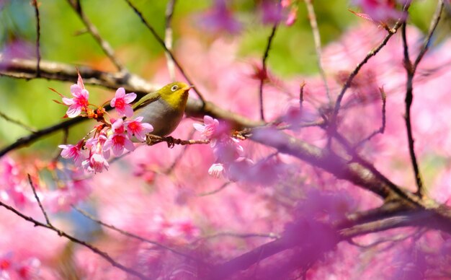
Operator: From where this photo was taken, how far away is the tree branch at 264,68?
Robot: Approx. 34.4 inches
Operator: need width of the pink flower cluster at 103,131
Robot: Approx. 2.8 inches
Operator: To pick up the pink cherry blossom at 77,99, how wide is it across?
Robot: Approx. 0.8 inches
